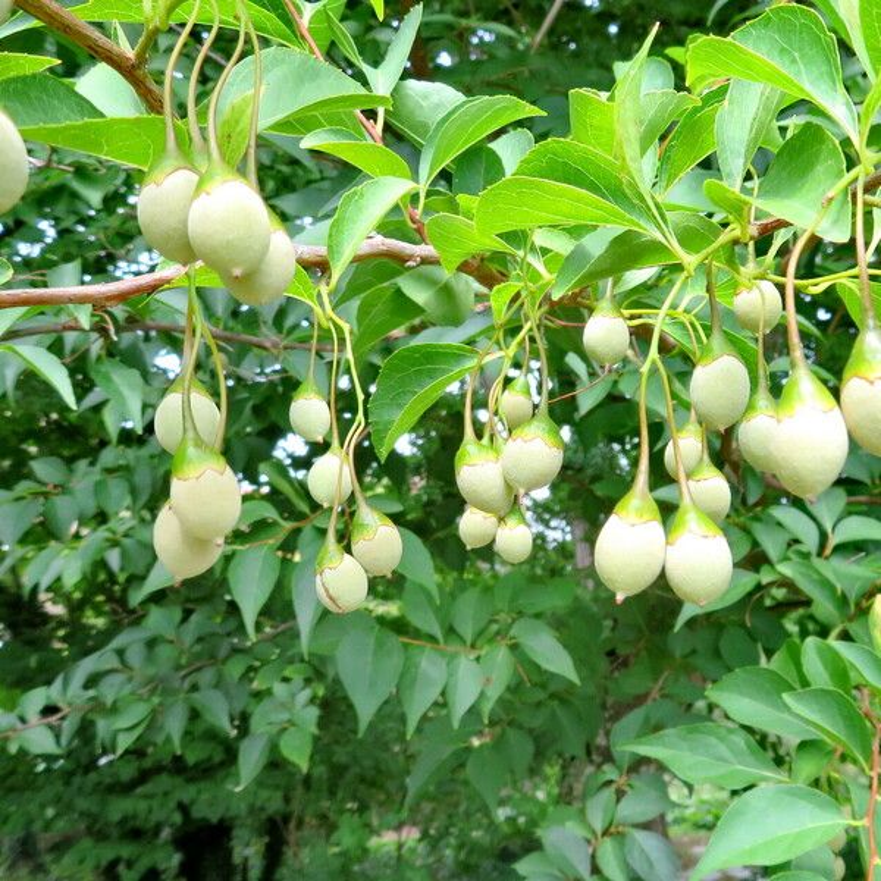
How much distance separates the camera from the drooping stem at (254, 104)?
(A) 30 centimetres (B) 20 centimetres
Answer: (B)
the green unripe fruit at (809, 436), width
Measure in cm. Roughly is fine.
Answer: 1 centimetre
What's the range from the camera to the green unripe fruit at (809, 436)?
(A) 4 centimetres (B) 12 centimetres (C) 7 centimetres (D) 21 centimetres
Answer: (D)
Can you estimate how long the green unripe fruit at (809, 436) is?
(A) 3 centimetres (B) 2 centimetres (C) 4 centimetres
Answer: (B)
